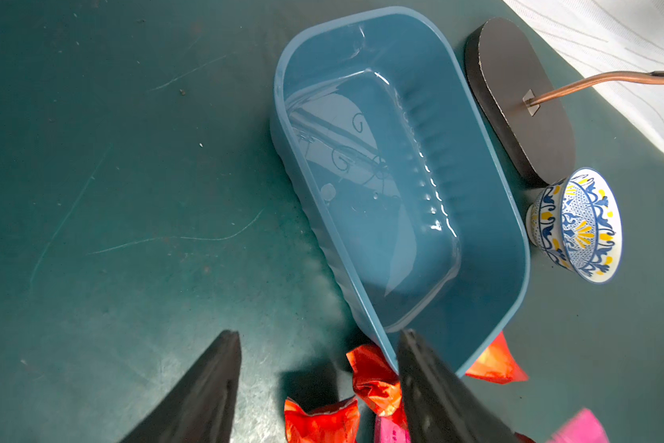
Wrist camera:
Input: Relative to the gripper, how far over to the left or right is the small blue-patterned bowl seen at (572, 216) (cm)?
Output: 31.5 cm right.
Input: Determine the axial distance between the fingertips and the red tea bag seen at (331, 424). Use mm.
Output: The red tea bag seen at (331, 424): 34 mm.
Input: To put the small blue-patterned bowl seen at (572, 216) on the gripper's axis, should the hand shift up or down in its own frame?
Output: It's down.
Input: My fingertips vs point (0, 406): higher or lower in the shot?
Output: The fingertips are higher in the shot.
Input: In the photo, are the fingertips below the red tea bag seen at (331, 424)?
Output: No.
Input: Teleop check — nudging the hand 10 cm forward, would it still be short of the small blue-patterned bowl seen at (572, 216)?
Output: Yes
